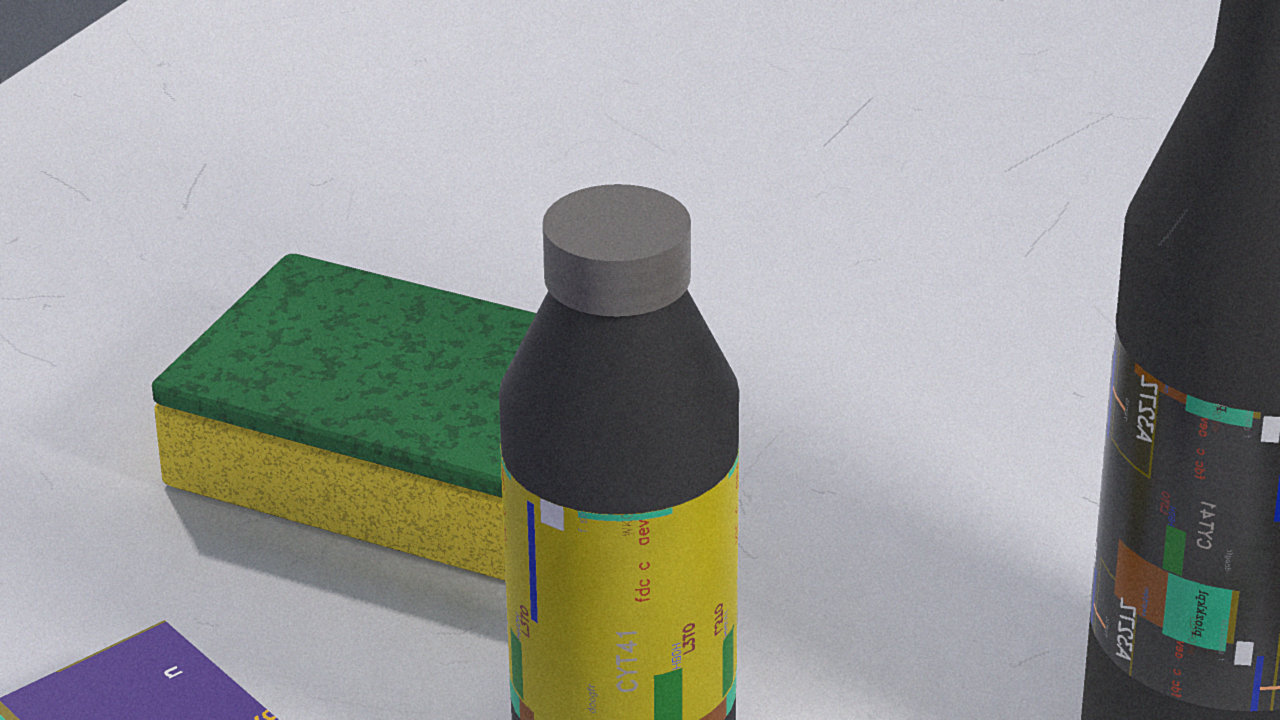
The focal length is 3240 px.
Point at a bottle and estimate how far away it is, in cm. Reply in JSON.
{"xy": [620, 476], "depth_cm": 65.8}
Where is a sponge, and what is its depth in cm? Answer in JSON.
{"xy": [349, 410], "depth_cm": 78.3}
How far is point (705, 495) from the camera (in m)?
0.67
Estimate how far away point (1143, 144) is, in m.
0.95
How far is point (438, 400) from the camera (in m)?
0.79
